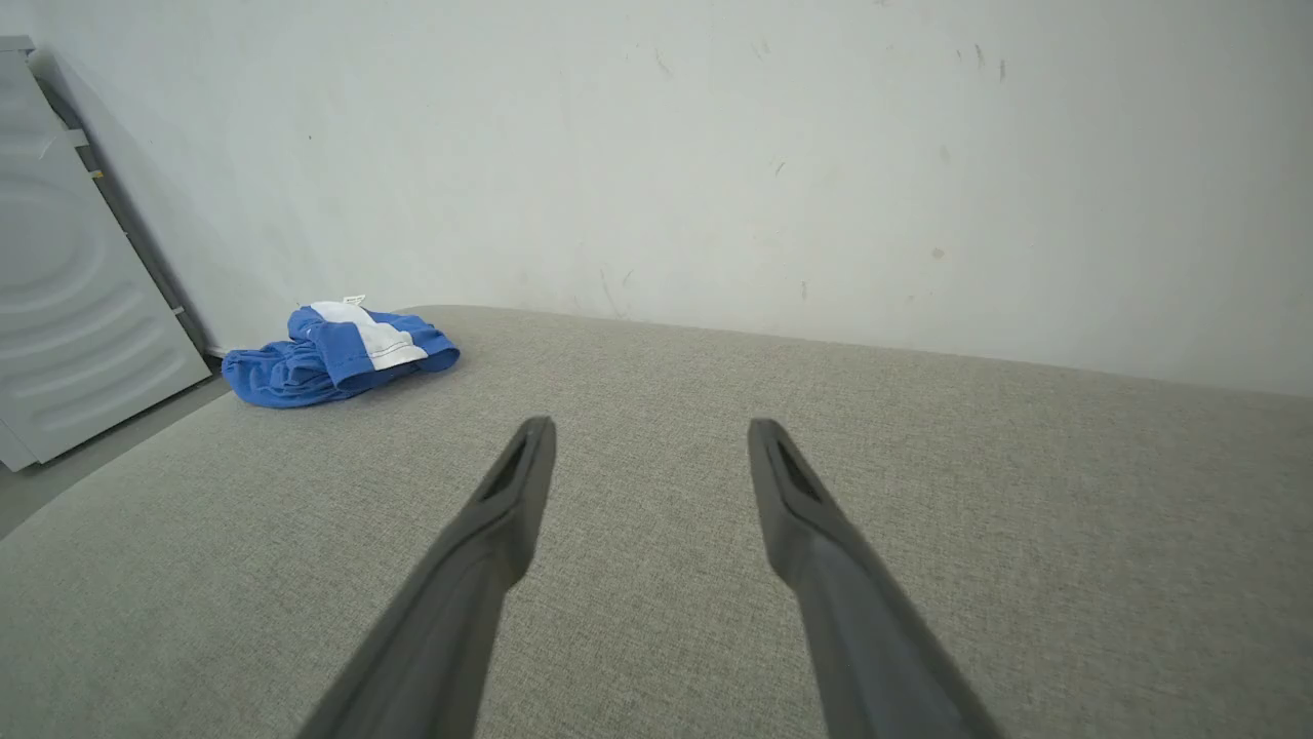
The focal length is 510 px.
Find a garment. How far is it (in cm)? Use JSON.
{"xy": [357, 347], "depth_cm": 40.4}
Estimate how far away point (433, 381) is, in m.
0.425
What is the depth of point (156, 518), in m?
0.332
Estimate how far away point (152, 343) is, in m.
1.388
